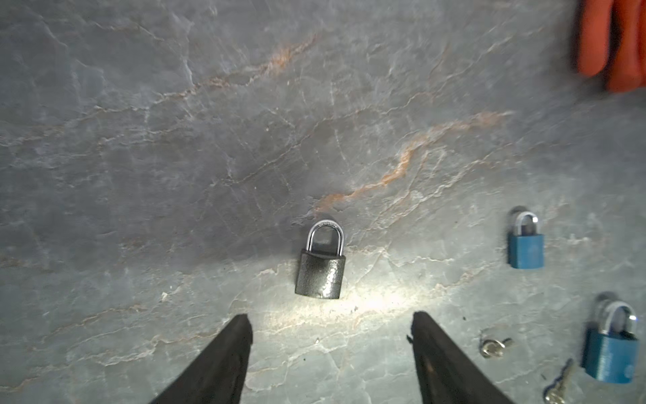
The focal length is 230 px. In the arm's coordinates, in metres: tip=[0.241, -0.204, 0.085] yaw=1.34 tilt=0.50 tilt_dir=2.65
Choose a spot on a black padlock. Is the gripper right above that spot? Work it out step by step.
Black padlock: at (319, 279)
Going straight down, the gripper lands at: (312, 278)
Offset right in the image ~ 0.005 m
Offset up in the image ~ -0.001 m
Image right, in the arm's axes = (cos(yaw), sin(yaw)) = (cos(1.34), sin(1.34)) = (0.229, 0.973)
Image up, in the arm's axes = (-sin(yaw), cos(yaw)) = (-0.973, 0.229)
Move = offset right * image right + offset up * image up = 0.005 * (0.229, 0.973) + (-0.001) * (-0.973, 0.229) = (0.002, 0.005) m
New position = tip + move = (0.241, -0.204) + (0.002, 0.005) = (0.243, -0.199) m
Length of the move = sqrt(0.002**2 + 0.005**2) = 0.005 m
Lined up (within 0.02 m)? 0.005 < 0.02, so yes
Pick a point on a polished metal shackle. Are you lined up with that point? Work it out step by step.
Polished metal shackle: at (326, 222)
Going straight down, the gripper lands at: (312, 278)
Offset right in the image ~ 0.011 m
Offset up in the image ~ 0.035 m
Image right, in the arm's axes = (cos(yaw), sin(yaw)) = (cos(1.34), sin(1.34)) = (0.229, 0.973)
Image up, in the arm's axes = (-sin(yaw), cos(yaw)) = (-0.973, 0.229)
Move = offset right * image right + offset up * image up = 0.011 * (0.229, 0.973) + 0.035 * (-0.973, 0.229) = (-0.032, 0.019) m
New position = tip + move = (0.241, -0.204) + (-0.032, 0.019) = (0.209, -0.185) m
Length of the move = sqrt((-0.032)**2 + 0.019**2) = 0.037 m
Lined up (within 0.02 m)? 0.037 >= 0.02, so no
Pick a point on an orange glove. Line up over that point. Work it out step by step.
Orange glove: at (593, 34)
Going straight down, the gripper lands at: (312, 278)
Offset right in the image ~ 0.215 m
Offset up in the image ~ 0.169 m
Image right, in the arm's axes = (cos(yaw), sin(yaw)) = (cos(1.34), sin(1.34)) = (0.229, 0.973)
Image up, in the arm's axes = (-sin(yaw), cos(yaw)) = (-0.973, 0.229)
Move = offset right * image right + offset up * image up = 0.215 * (0.229, 0.973) + 0.169 * (-0.973, 0.229) = (-0.115, 0.248) m
New position = tip + move = (0.241, -0.204) + (-0.115, 0.248) = (0.126, 0.044) m
Length of the move = sqrt((-0.115)**2 + 0.248**2) = 0.273 m
Lined up before moving (within 0.02 m)? 0.273 >= 0.02, so no
